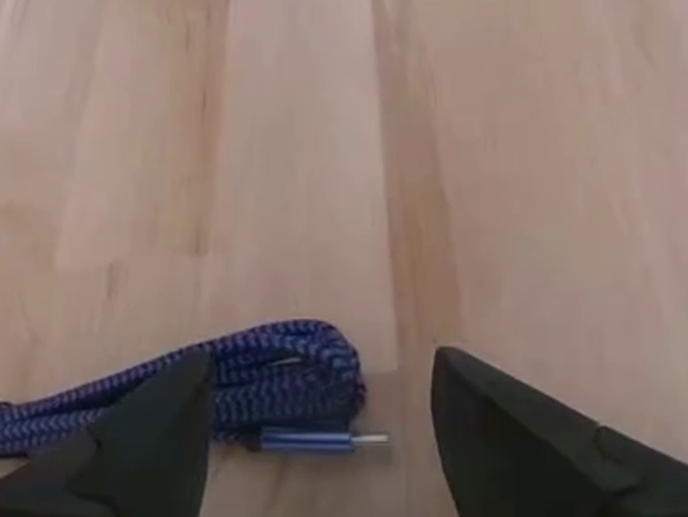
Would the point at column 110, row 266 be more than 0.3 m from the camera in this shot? No
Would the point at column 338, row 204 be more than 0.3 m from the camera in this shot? No
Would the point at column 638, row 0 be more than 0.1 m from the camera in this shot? Yes
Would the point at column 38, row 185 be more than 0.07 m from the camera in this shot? Yes
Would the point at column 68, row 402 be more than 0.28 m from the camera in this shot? No
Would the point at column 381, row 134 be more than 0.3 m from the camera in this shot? No
